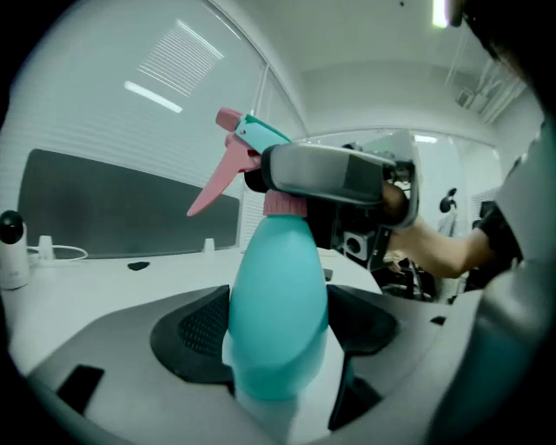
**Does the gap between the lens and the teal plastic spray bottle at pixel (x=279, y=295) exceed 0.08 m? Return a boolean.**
false

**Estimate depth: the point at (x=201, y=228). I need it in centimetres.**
47.7 cm

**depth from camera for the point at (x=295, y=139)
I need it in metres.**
1.426 m

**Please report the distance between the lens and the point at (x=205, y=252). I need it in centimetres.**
48.5 cm

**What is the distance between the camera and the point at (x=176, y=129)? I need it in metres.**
0.371 m

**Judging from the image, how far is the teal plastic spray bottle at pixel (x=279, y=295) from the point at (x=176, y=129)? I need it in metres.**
0.642 m

